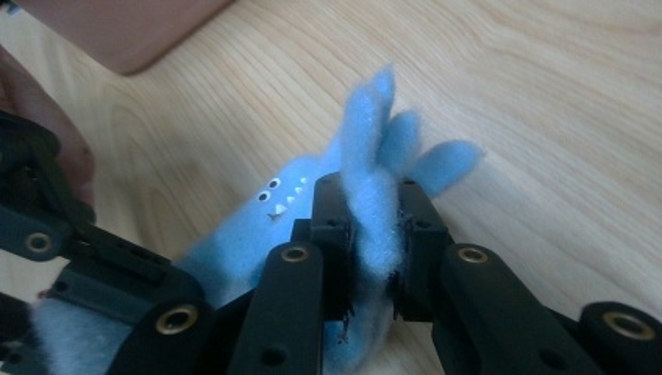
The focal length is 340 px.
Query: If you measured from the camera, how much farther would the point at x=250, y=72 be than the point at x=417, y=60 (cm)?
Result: Around 3.3 centimeters deeper.
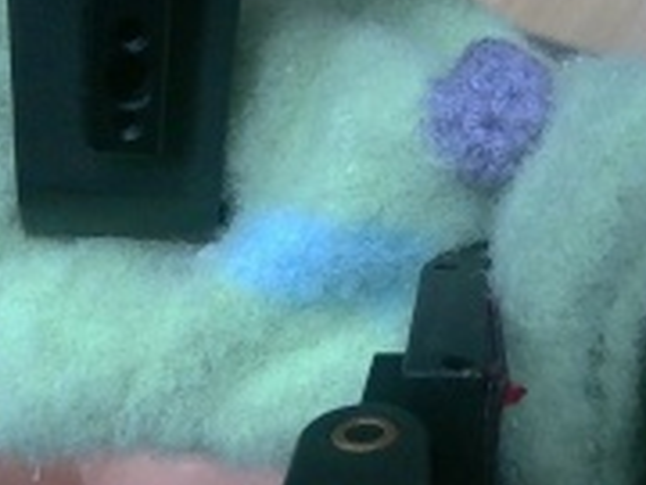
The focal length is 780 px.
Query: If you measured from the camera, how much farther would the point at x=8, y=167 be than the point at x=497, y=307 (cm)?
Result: Around 2.4 centimeters deeper.
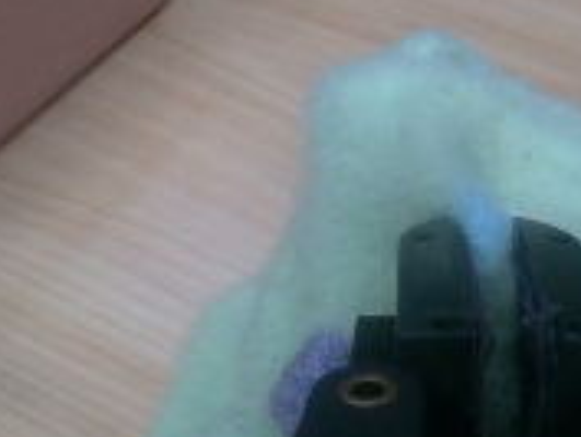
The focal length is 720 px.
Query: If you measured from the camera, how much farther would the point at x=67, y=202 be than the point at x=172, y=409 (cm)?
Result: Around 6.8 centimeters deeper.
